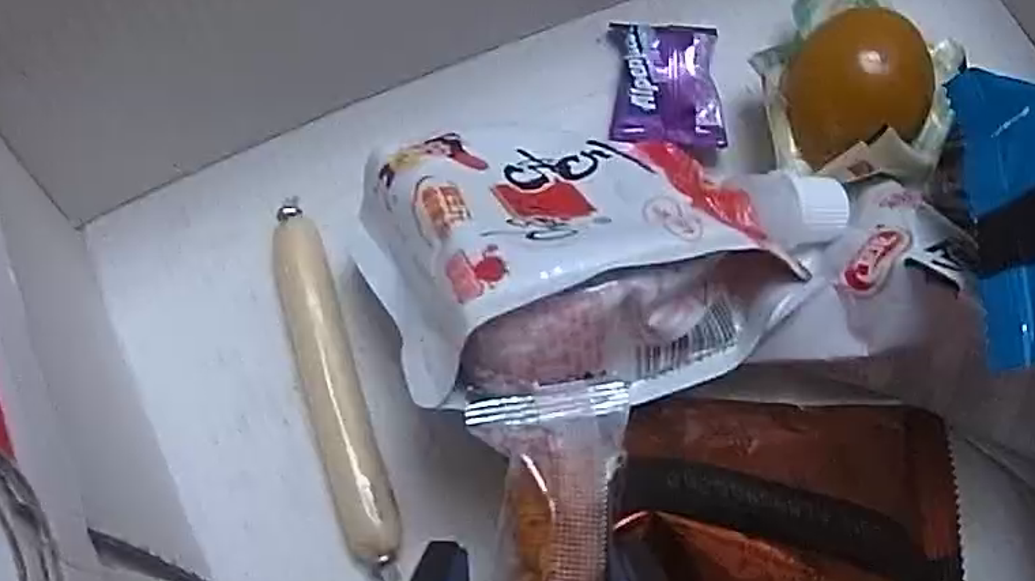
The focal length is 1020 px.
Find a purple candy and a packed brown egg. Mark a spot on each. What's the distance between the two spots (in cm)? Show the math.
Purple candy: pixel (667, 83), depth ~ 25.4 cm
Packed brown egg: pixel (858, 70), depth ~ 23.7 cm
Offset in the image plane ~ 4.6 cm
Depth offset = 25.4 - 23.7 = 1.7 cm
Distance = sqrt(offset in the image plane**2 + depth offset**2) = sqrt(4.6**2 + 1.7**2) = 4.9 cm
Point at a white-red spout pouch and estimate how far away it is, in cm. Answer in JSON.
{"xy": [552, 246], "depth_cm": 18.6}
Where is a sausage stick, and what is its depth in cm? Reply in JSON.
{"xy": [334, 383], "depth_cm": 22.6}
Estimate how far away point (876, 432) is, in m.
0.21
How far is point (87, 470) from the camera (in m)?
0.16
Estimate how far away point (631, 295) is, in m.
0.18
